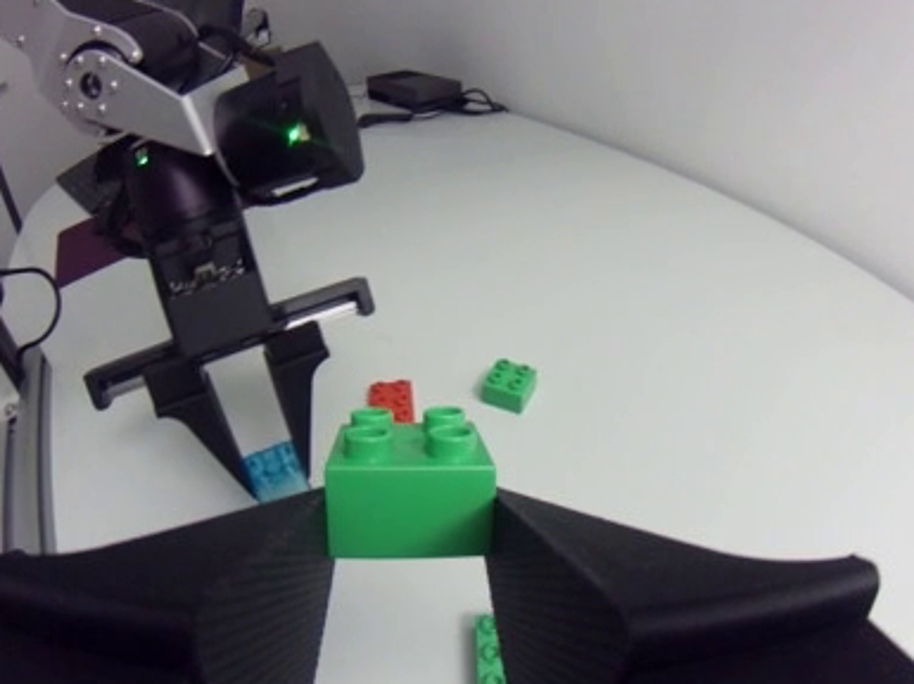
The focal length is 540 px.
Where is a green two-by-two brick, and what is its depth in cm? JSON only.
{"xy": [411, 485], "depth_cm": 9.7}
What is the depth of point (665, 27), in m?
0.625
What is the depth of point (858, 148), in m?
0.461
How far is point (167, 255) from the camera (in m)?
0.234
